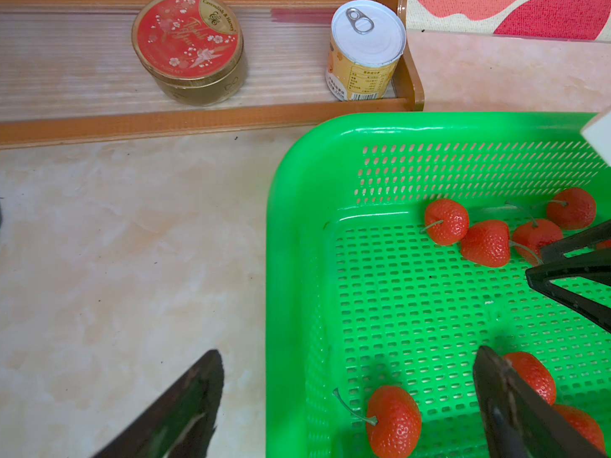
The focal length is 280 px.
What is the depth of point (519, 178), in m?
0.254
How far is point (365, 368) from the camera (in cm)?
22.0
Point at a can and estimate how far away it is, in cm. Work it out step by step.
Position in the image: (186, 28)
Edges: (147, 70), (239, 25)
Size in the image = sqrt((239 - 147)**2 + (70 - 25)**2) = 102 px
True size ~ 9.4 cm
Depth = focal length * true size / size in the image = 280 * 9.4 / 102 = 25.8 cm
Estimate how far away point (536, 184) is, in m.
0.264
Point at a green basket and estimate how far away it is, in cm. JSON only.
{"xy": [384, 310], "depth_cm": 23.8}
